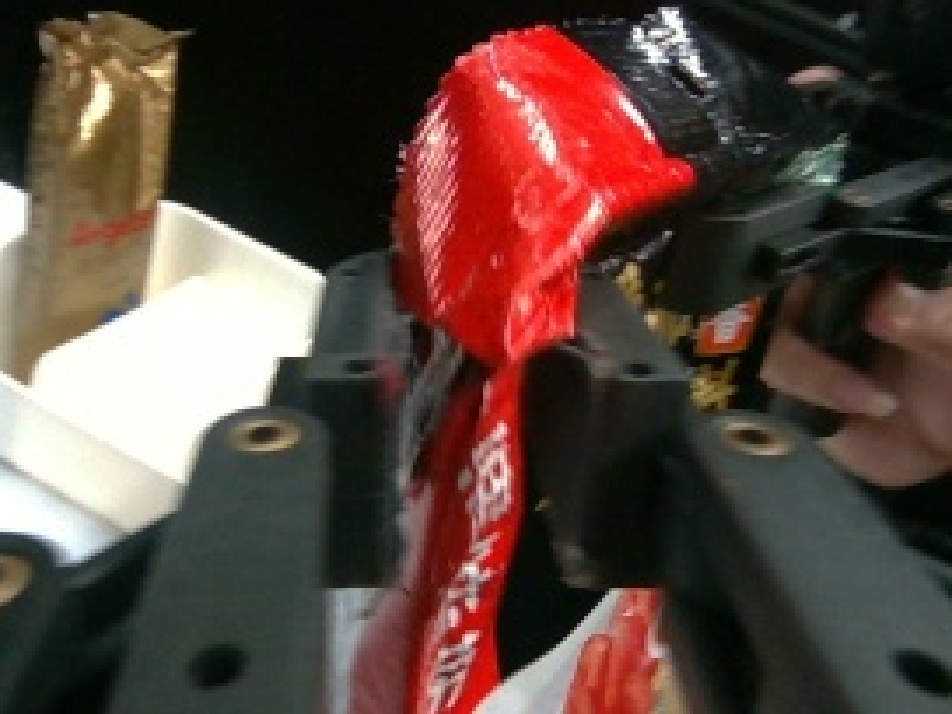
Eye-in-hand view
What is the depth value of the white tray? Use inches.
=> Roughly 11.8 inches.
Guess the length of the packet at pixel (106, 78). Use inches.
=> Roughly 5.5 inches.
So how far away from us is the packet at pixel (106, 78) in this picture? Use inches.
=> Roughly 12.4 inches.
